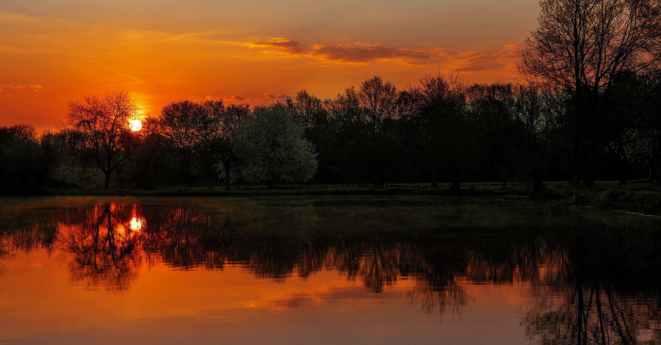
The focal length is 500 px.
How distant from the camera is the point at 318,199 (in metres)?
33.8

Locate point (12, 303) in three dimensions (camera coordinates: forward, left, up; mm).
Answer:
(7012, 4436, -1835)

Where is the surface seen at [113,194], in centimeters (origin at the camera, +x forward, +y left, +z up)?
(4122, 1785, -180)

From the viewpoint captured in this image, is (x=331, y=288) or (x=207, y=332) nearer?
(x=207, y=332)

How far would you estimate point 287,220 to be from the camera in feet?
59.9

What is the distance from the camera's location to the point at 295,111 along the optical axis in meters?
71.6

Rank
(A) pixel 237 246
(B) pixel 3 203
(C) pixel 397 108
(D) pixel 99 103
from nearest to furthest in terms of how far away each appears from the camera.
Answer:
(A) pixel 237 246, (B) pixel 3 203, (D) pixel 99 103, (C) pixel 397 108

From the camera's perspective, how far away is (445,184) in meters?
48.0

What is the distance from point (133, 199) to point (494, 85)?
155 ft

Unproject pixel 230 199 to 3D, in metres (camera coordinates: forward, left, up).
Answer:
(33.62, 6.69, -1.83)

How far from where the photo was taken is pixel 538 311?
6609mm

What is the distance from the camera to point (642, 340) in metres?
5.51

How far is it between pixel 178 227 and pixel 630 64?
2773 centimetres

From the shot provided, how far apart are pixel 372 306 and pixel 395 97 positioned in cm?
5617

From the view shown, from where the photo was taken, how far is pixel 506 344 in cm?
543

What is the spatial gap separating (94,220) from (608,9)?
29.1 metres

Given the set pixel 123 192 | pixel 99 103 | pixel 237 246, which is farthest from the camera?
pixel 99 103

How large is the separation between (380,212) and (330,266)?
12.1 m

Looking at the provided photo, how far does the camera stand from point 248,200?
3334cm

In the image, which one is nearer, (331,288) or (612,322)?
(612,322)

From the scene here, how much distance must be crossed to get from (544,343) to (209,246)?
8583mm

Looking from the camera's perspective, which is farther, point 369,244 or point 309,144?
point 309,144

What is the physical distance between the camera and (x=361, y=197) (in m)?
33.8
